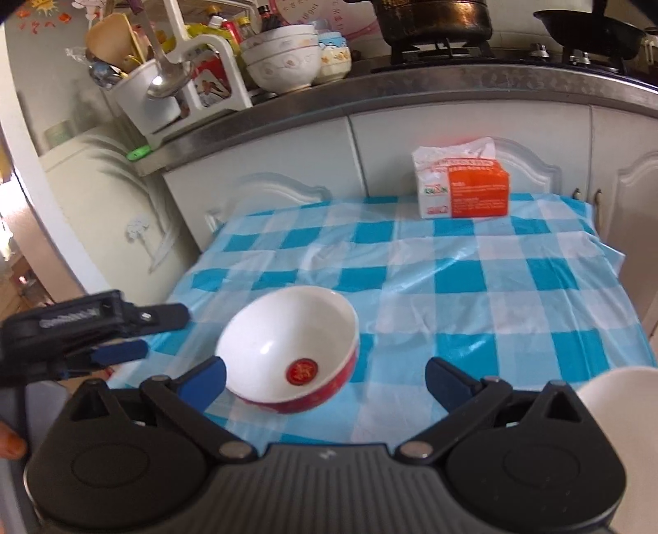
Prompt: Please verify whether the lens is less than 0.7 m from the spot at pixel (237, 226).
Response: yes

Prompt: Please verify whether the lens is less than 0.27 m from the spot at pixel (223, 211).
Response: no

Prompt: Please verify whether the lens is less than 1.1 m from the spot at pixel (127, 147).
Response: yes

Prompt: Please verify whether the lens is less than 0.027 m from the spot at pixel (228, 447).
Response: no

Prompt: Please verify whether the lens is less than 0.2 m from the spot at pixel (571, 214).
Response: no

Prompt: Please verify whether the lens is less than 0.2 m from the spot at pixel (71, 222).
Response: no

